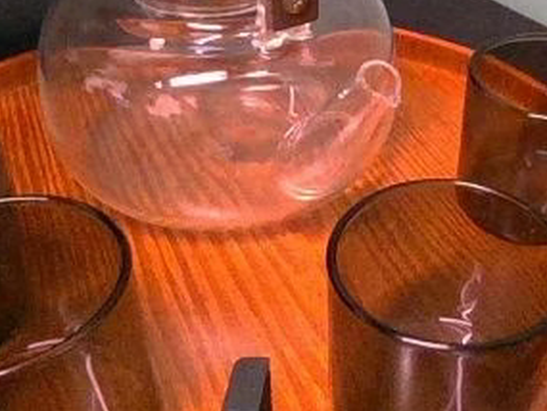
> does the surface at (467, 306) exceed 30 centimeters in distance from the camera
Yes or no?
No
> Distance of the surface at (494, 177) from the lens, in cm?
28 centimeters
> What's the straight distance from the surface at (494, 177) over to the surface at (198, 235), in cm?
12 centimeters
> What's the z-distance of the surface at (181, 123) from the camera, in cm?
27 centimeters
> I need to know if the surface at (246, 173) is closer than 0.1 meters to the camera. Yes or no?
No
